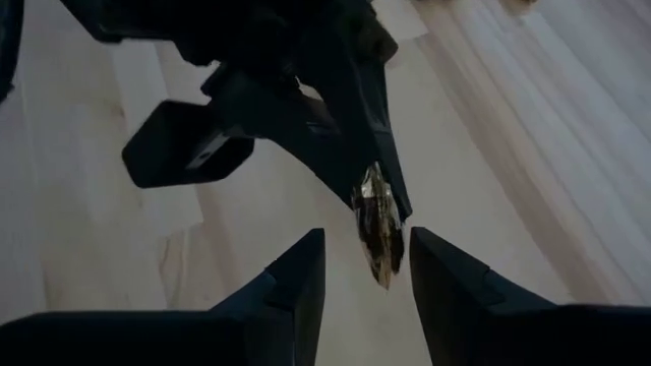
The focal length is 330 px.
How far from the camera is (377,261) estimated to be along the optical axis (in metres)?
0.10

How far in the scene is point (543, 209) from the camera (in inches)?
10.99

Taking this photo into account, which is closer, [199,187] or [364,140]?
[364,140]

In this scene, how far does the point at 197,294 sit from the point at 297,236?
0.09 metres

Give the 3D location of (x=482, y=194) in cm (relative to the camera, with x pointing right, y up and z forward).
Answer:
(13.3, -0.8, 28.5)

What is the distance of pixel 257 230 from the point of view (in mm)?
280

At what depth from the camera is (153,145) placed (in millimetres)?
148

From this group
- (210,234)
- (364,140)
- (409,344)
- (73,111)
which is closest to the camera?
(364,140)

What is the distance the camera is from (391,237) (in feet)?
0.33

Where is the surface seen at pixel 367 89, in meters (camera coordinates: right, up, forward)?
(0.015, 0.036, 0.124)

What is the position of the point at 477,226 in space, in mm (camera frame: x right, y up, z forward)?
(125, -35, 276)

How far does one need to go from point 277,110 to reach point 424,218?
0.19 m

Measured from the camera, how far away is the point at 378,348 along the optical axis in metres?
0.25

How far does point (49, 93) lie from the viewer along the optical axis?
1.085 feet

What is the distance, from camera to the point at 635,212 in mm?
276

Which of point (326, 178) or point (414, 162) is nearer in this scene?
point (326, 178)

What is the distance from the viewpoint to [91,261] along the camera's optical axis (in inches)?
10.79

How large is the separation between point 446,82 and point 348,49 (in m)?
0.24

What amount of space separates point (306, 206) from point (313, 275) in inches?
8.08

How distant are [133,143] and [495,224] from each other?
0.877 ft

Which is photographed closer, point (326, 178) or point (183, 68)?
point (326, 178)

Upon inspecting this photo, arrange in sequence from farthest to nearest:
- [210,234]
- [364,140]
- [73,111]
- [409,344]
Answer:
[73,111] > [210,234] > [409,344] > [364,140]

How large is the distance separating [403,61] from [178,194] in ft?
0.82
